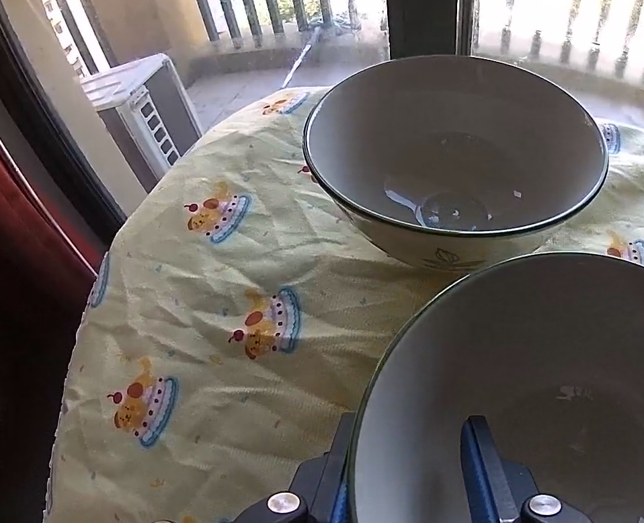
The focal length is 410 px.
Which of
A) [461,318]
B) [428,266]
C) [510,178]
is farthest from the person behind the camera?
[510,178]

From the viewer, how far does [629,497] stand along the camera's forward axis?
90 millimetres

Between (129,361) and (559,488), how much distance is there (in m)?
0.202

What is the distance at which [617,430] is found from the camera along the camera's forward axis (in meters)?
0.101

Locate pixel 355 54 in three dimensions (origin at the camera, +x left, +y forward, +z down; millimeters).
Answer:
(-114, 1788, -983)

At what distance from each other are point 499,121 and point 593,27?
1.851 metres

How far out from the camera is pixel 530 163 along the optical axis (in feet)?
0.584

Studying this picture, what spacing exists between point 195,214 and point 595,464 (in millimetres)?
236

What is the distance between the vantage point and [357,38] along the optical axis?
6.187 feet

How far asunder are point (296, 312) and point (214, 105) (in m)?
1.868

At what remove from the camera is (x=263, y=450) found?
0.162m

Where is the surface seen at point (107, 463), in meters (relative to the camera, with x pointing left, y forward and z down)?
(0.113, 0.168, 0.092)

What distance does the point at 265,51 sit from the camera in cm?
194.7

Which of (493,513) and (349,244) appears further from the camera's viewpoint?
(349,244)

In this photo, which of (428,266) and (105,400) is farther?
(105,400)

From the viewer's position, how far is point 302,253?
0.219 m

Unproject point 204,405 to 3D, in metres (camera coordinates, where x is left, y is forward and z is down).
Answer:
(0.057, 0.180, 0.064)

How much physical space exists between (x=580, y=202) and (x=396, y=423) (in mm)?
97

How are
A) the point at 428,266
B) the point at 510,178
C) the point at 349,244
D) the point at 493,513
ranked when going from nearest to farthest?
the point at 493,513
the point at 428,266
the point at 510,178
the point at 349,244

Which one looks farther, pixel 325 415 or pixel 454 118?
pixel 454 118

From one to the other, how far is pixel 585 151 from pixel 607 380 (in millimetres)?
98

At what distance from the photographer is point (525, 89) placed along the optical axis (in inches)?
7.00

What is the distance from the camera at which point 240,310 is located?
20.5 centimetres
